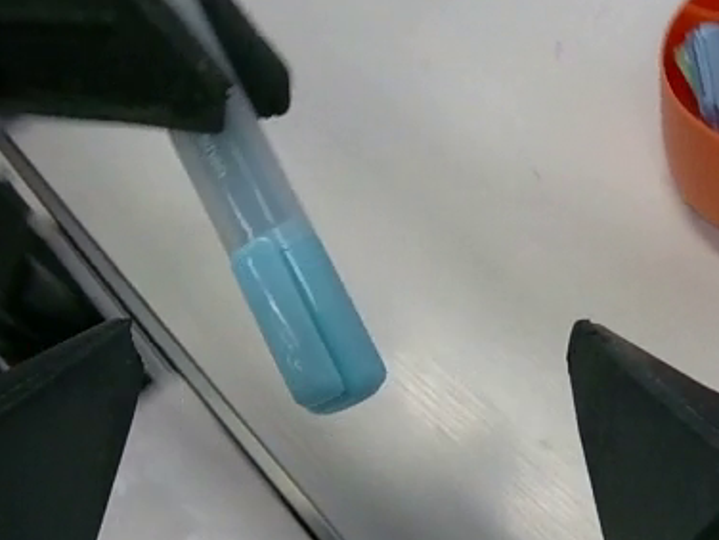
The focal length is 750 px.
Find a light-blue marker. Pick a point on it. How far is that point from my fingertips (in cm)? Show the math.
Where the fingertips would meet: at (350, 342), depth ≈ 14.9 cm
Light-blue marker: at (327, 357), depth ≈ 16.9 cm
Forward = object depth − fingertip depth = 16.9 − 14.9 = 2.0 cm
Right of the fingertips ≈ -0.6 cm
Down from the fingertips ≈ 0.6 cm
Total distance = √(forward² + right² + down²) = √(2.0² + (-0.6)² + 0.6²) = 2.2 cm
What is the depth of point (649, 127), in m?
0.479
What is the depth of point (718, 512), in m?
0.083
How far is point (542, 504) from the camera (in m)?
0.372
